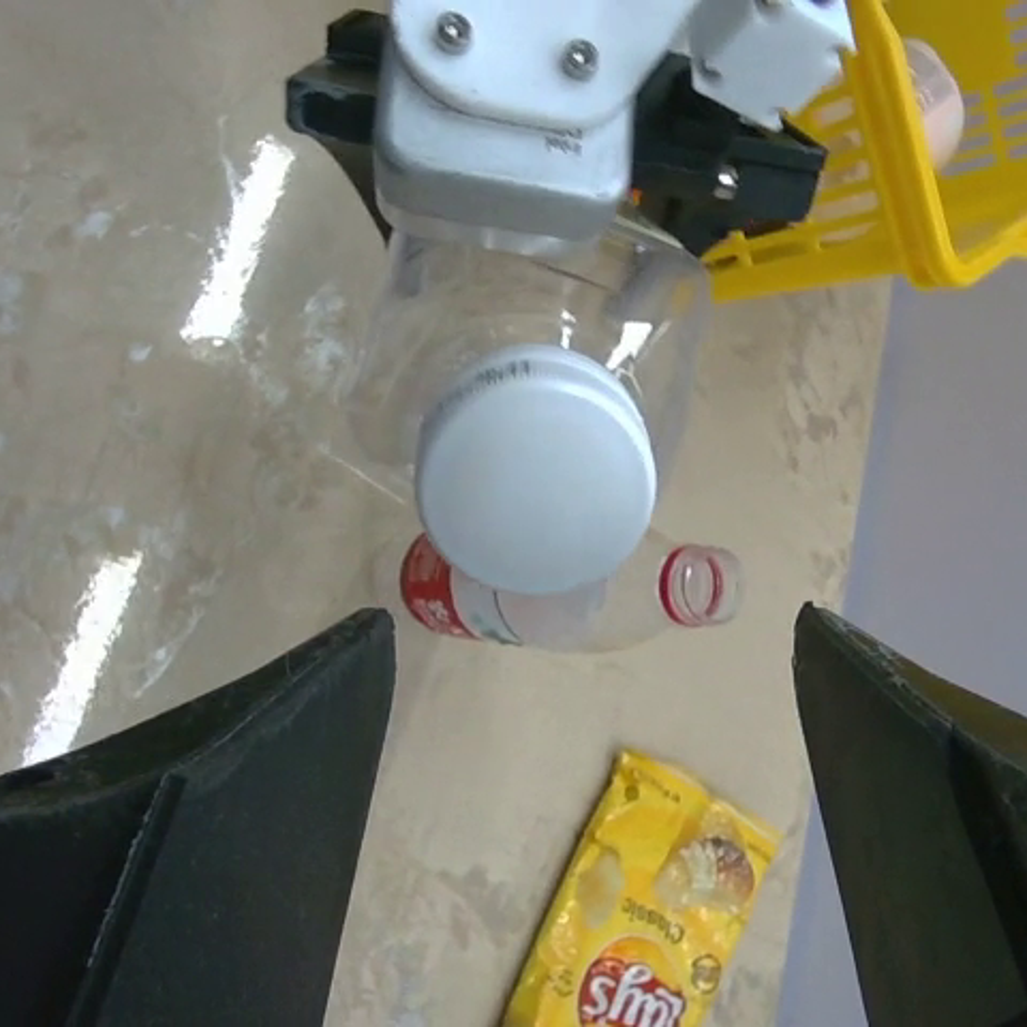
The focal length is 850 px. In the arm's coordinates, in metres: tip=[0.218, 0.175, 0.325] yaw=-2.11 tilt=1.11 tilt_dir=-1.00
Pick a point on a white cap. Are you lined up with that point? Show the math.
White cap: pixel (535, 476)
Spot straight below the gripper: (141, 591)
Gap right in the picture ~ -0.018 m, ignoring height (the point only appears right of the landing spot because of the viewpoint)
Gap up in the picture ~ 0.025 m
Picture right, in the arm's axes = (cos(yaw), sin(yaw)) = (cos(-2.11), sin(-2.11)) = (-0.513, -0.858)
Picture up, in the arm's axes = (-sin(yaw), cos(yaw)) = (0.858, -0.513)
Move = gap right * picture right + gap up * picture up = -0.018 * (-0.513, -0.858) + 0.025 * (0.858, -0.513) = (0.031, 0.003) m
Target = tip + move = (0.218, 0.175) + (0.031, 0.003) = (0.249, 0.178) m
Length of the move = sqrt(0.031**2 + 0.003**2) = 0.031 m
Lined up (within 0.02 m)? 0.031 >= 0.02, so no
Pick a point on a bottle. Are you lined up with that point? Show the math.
Bottle: pixel (518, 396)
Spot straight below the gripper: (141, 591)
Gap right in the picture ~ -0.023 m, ignoring height (the point only appears right of the landing spot because of the viewpoint)
Gap up in the picture ~ 0.037 m
Picture right, in the arm's axes = (cos(yaw), sin(yaw)) = (cos(-2.11), sin(-2.11)) = (-0.513, -0.858)
Picture up, in the arm's axes = (-sin(yaw), cos(yaw)) = (0.858, -0.513)
Move = gap right * picture right + gap up * picture up = -0.023 * (-0.513, -0.858) + 0.037 * (0.858, -0.513) = (0.044, 0.001) m
Target = tip + move = (0.218, 0.175) + (0.044, 0.001) = (0.262, 0.176) m
Length of the move = sqrt(0.044**2 + 0.001**2) = 0.044 m
Lined up (within 0.02 m)? 0.044 >= 0.02, so no
